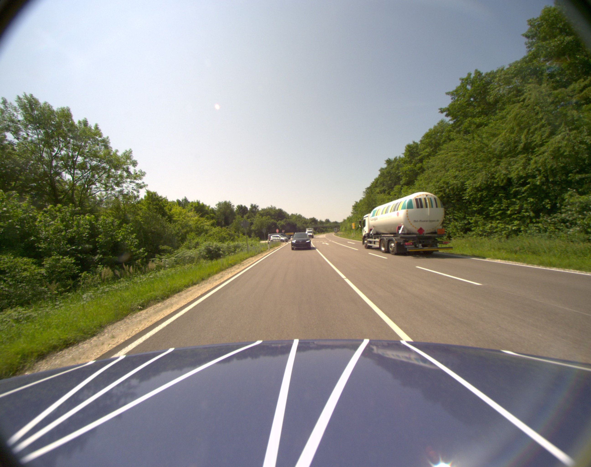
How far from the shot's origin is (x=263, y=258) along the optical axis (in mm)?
14288

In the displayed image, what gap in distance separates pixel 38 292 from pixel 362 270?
11.4 metres

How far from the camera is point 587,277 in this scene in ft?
22.3

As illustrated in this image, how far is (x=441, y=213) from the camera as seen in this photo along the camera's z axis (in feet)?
31.3

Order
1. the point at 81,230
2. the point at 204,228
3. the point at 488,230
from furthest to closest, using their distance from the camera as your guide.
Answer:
the point at 204,228 → the point at 488,230 → the point at 81,230

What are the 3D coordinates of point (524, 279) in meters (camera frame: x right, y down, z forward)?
(7.19, 1.37, 6.54)

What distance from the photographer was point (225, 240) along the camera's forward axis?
83.0 ft

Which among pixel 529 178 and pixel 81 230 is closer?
pixel 81 230

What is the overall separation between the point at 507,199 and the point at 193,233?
83.0 feet

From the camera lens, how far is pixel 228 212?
72.6 meters

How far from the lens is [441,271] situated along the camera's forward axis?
324 inches

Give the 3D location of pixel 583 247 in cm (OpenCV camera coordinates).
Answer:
(1184, 49, 855)

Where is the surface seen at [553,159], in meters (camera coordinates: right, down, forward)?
(15.07, -4.44, 12.18)

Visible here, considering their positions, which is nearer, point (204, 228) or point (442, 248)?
point (442, 248)

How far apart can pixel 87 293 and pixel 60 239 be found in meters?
2.79

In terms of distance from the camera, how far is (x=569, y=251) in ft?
29.6

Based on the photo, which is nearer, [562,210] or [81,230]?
[81,230]

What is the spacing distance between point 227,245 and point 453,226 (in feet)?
51.8

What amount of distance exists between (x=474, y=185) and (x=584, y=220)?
19.6ft

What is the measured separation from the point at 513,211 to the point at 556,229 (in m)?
2.50

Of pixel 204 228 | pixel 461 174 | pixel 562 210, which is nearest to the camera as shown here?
pixel 562 210

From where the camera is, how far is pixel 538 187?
12174 millimetres

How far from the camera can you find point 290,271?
935 cm
